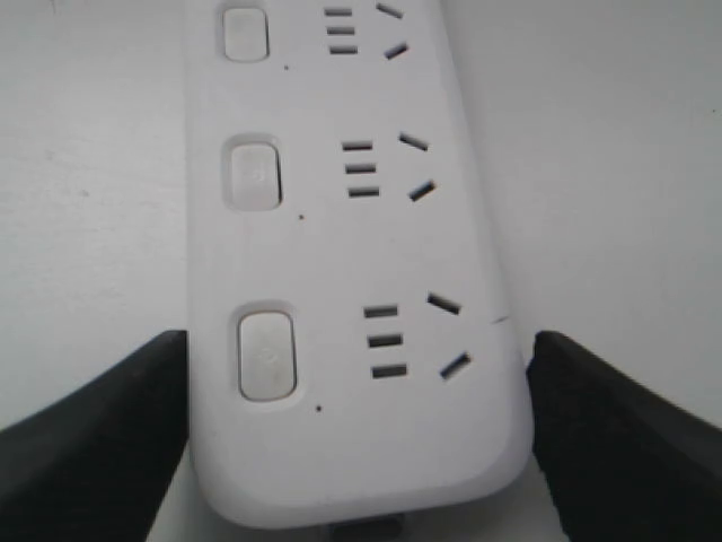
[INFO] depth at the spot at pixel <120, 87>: 166 millimeters
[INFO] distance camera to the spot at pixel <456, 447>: 111 millimeters
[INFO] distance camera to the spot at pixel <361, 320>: 118 millimeters
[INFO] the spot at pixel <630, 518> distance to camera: 83 millimeters
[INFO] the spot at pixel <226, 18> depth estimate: 141 millimeters
